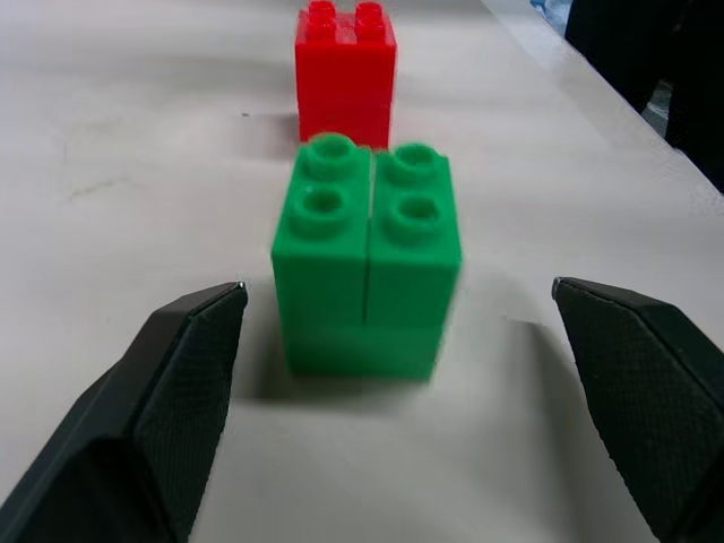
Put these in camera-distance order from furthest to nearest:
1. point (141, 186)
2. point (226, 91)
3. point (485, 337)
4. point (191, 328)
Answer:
point (226, 91), point (141, 186), point (485, 337), point (191, 328)

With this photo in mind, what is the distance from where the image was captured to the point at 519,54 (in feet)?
0.728

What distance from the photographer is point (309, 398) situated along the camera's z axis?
0.088m

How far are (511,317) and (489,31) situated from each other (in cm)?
20.3

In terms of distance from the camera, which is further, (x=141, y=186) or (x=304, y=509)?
(x=141, y=186)

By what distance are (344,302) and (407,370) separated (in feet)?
0.075

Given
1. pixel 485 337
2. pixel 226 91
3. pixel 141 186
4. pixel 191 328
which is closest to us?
pixel 191 328

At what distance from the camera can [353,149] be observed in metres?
0.087

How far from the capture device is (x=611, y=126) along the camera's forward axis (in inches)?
6.81

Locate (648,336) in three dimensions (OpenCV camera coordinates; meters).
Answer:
(0.044, 0.010, 0.068)

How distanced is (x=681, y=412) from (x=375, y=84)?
11.7 centimetres

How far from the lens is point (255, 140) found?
0.497 ft

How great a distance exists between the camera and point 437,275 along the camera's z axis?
0.240 feet

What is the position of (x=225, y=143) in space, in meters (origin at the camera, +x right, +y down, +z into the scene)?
(-0.046, -0.043, 0.150)

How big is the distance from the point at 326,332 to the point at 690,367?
0.056 metres

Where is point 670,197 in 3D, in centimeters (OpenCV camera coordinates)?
(9.8, -2.3, 14.1)

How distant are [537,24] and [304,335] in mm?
262

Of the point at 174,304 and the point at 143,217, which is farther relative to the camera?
the point at 143,217

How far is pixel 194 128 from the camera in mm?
156

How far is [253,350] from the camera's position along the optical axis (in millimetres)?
95

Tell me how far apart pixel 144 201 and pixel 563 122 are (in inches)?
6.00

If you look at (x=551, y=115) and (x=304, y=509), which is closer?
(x=304, y=509)

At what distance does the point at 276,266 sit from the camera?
73 mm
